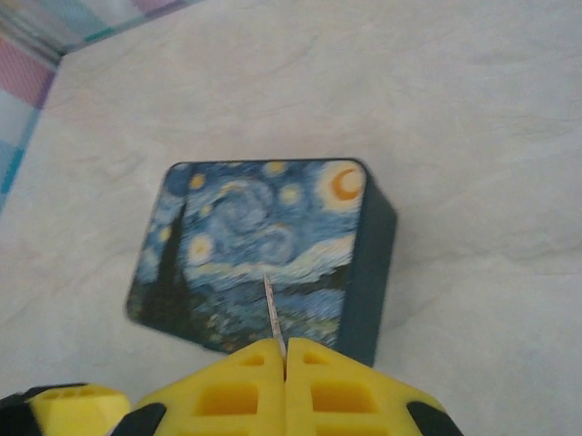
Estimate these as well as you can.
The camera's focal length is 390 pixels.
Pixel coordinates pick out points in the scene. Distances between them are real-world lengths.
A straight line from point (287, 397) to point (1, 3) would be 86 cm long.
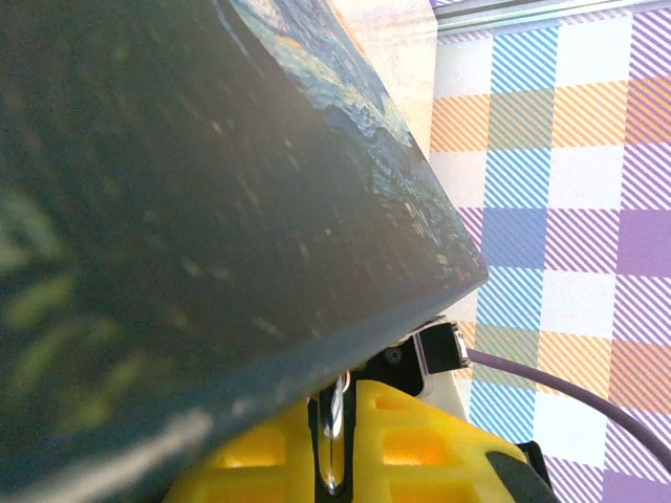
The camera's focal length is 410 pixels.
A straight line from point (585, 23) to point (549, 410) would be 55 cm long.
